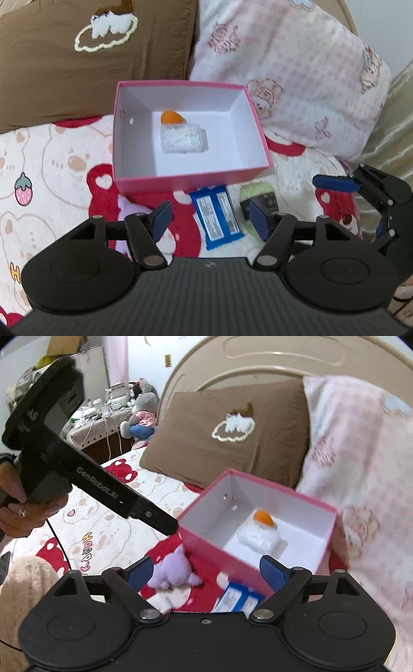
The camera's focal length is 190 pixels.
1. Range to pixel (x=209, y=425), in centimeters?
Roughly 55.7 cm
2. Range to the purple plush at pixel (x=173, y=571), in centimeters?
Roughly 38.5 cm
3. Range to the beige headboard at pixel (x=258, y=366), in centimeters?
Roughly 42.3 cm
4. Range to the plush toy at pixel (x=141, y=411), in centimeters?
Roughly 108.5 cm
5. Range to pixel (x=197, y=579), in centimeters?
Roughly 38.2 cm
